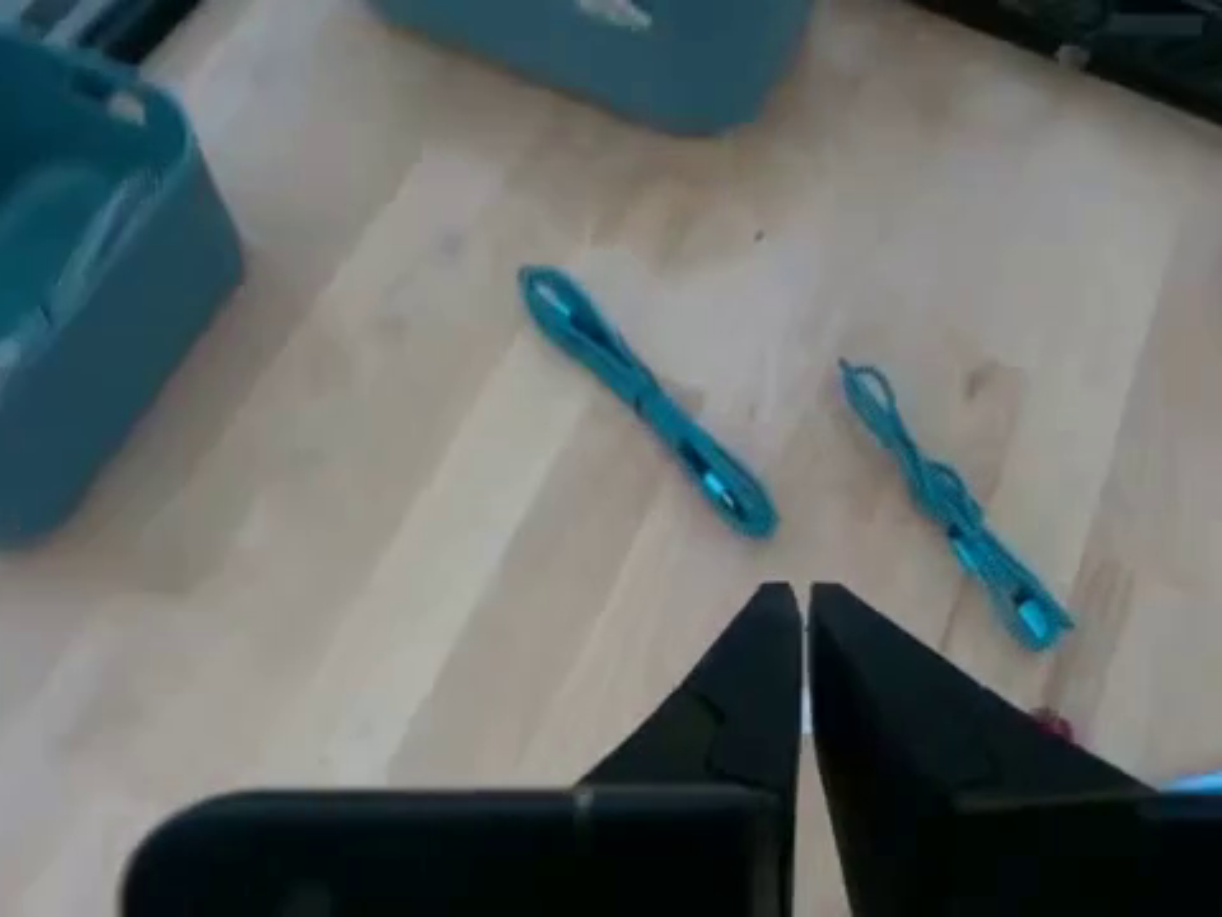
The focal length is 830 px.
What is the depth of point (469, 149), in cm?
42.7
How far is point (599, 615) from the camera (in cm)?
35.0
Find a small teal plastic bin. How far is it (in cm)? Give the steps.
Location: (133, 253)
Endpoints: (70, 52), (70, 513)
Apparent size = 513 - 52 = 461 px
True size ≈ 19.1 cm
Depth = focal length × true size / apparent size = 830 × 19.1 / 461 = 34.4 cm
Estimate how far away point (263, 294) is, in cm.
39.1
